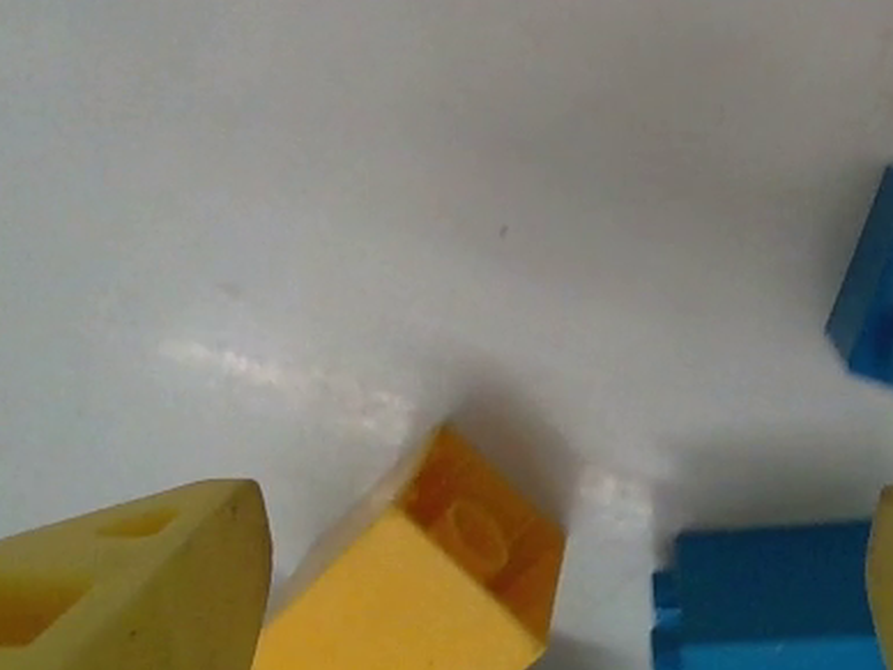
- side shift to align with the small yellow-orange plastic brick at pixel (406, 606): left by 24 millimeters
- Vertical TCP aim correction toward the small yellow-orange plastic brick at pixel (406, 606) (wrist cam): down
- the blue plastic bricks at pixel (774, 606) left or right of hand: right
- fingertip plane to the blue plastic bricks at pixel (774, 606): 27 millimeters
